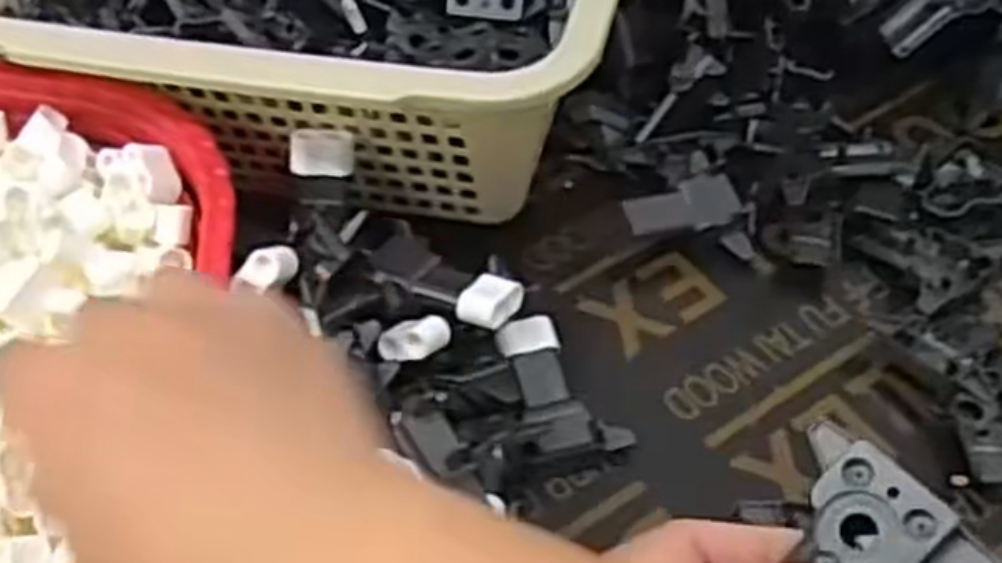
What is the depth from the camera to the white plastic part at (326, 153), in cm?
47.3
